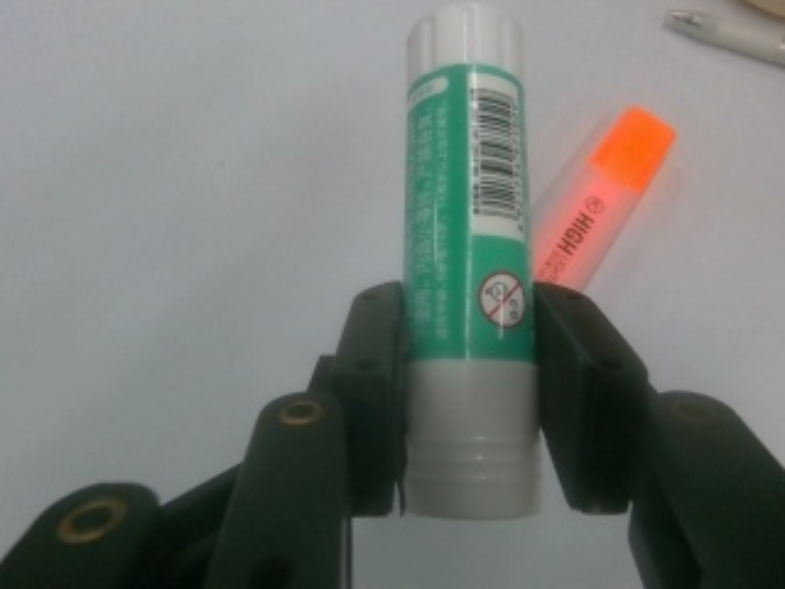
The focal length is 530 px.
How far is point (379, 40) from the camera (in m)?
0.229
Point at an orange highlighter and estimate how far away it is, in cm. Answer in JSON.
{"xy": [592, 197], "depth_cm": 19.5}
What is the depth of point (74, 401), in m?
0.161
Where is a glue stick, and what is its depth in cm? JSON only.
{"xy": [472, 423], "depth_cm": 8.9}
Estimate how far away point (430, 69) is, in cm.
9.5
